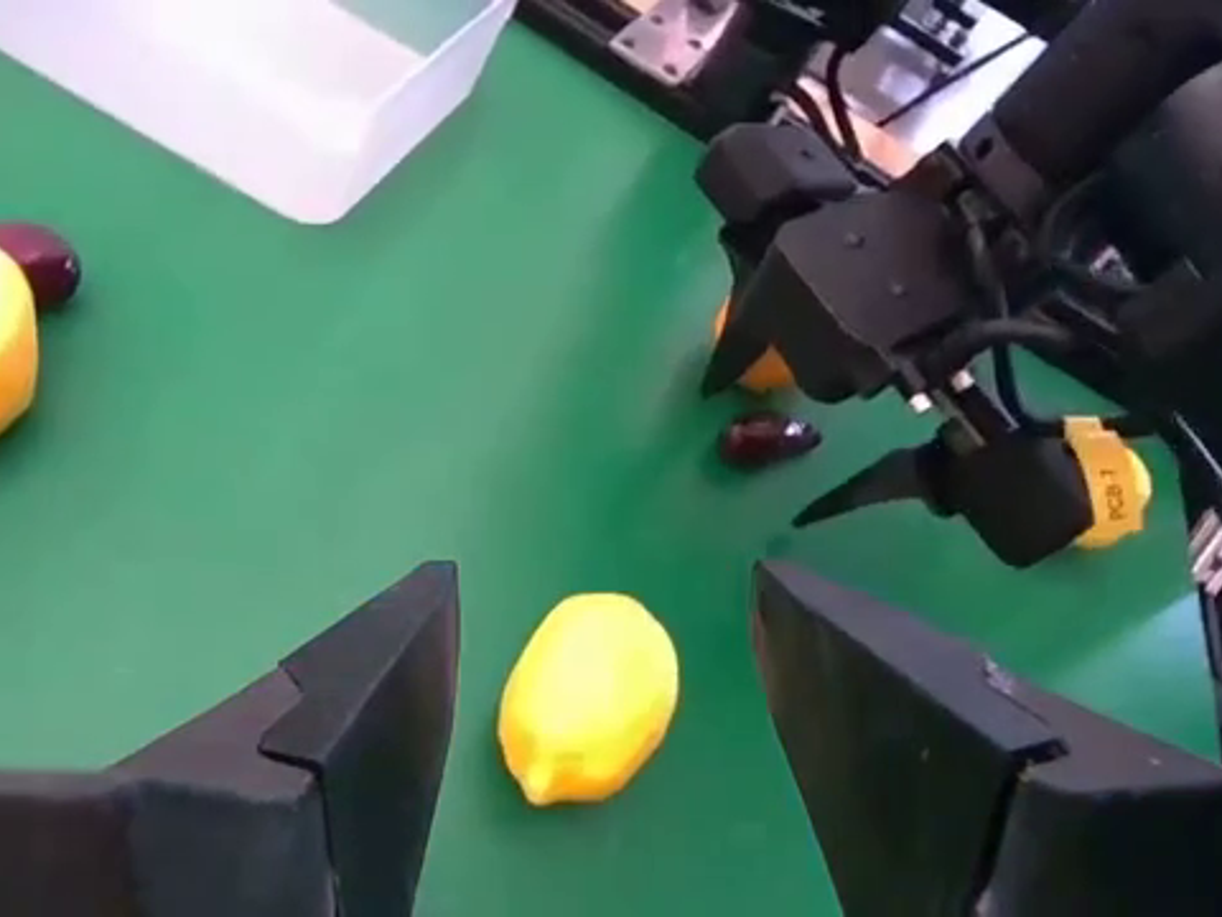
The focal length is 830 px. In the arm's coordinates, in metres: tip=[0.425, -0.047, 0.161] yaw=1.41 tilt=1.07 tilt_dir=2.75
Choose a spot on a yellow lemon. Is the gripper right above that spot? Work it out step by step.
Yellow lemon: at (594, 694)
Going straight down, the gripper lands at: (344, 872)
Gap right in the picture ≈ 0.056 m
Gap up in the picture ≈ 0.043 m
Picture right, in the arm's axes = (cos(yaw), sin(yaw)) = (cos(1.41), sin(1.41)) = (0.160, 0.987)
Picture up, in the arm's axes = (-sin(yaw), cos(yaw)) = (-0.987, 0.160)
Move = gap right × picture right + gap up × picture up = 0.056 × (0.160, 0.987) + 0.043 × (-0.987, 0.160) = (-0.033, 0.062) m
Goal = tip + move = (0.425, -0.047) + (-0.033, 0.062) = (0.392, 0.015) m
Distance to move = √((-0.033)² + 0.062²) = 0.070 m
Lined up (within 0.02 m)? 0.070 ≥ 0.02, so no
